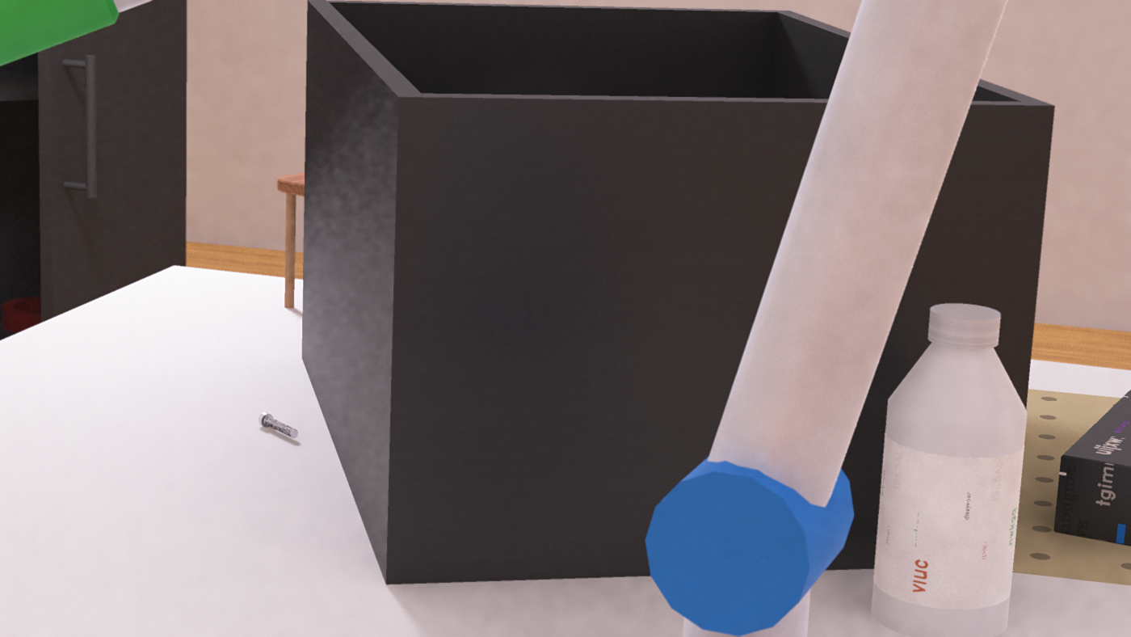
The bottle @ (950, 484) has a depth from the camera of 954 mm.
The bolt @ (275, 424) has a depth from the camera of 1228 mm.
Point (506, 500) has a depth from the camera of 1010 mm.
